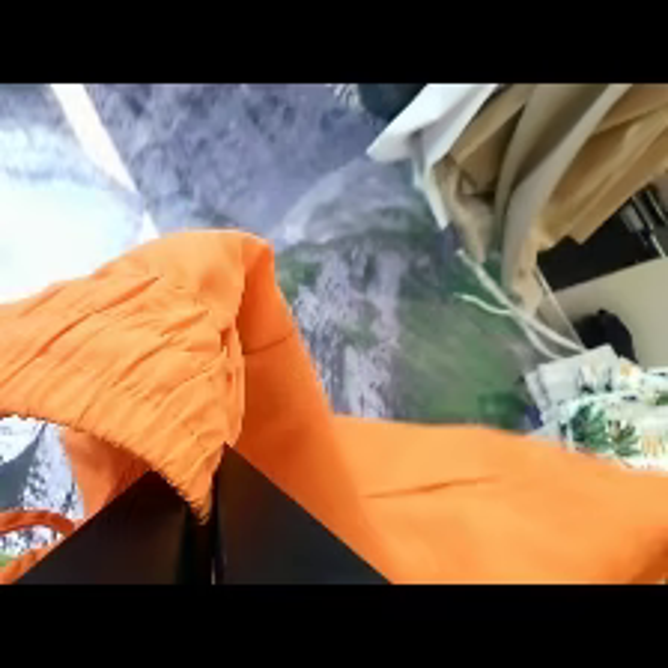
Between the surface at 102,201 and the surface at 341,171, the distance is 29.3 cm.
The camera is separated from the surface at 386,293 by 75.0 cm.
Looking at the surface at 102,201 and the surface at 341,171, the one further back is the surface at 341,171.
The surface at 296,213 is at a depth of 71.4 cm.
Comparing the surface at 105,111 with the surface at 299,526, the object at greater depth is the surface at 105,111.
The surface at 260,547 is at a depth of 10.9 cm.
